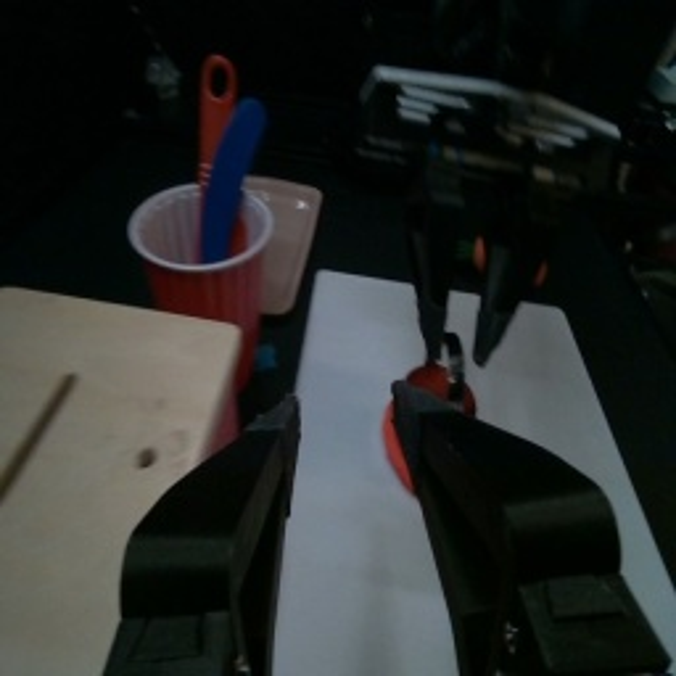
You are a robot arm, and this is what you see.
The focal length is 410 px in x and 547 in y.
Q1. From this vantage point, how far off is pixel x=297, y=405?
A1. Estimated at 5.6 inches.

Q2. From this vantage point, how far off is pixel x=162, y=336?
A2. Estimated at 8.7 inches.

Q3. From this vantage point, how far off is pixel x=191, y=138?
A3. Estimated at 24.5 inches.

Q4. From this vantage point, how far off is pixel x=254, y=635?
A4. Estimated at 3.9 inches.

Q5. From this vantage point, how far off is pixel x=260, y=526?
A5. Estimated at 3.6 inches.

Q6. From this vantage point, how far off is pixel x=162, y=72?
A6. Estimated at 28.5 inches.

